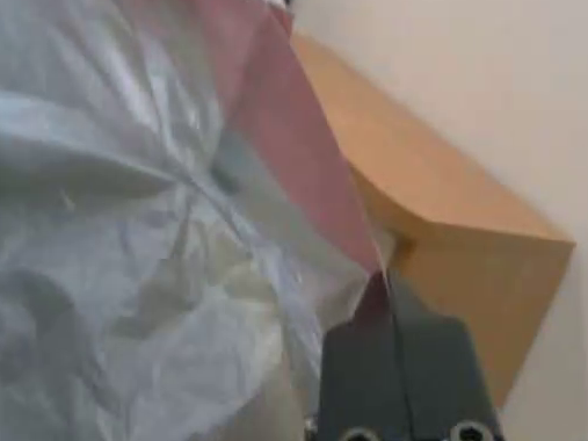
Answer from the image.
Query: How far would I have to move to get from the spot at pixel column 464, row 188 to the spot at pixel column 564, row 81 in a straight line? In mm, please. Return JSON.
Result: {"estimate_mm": 190}
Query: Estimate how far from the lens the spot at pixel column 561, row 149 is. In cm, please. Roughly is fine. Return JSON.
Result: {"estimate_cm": 57}
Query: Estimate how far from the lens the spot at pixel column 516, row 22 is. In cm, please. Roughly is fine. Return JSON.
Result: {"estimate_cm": 61}
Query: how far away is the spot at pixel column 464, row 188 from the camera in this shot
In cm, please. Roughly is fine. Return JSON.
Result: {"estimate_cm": 48}
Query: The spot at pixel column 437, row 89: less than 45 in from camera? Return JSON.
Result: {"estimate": true}
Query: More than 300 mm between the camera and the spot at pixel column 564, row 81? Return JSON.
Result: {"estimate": true}
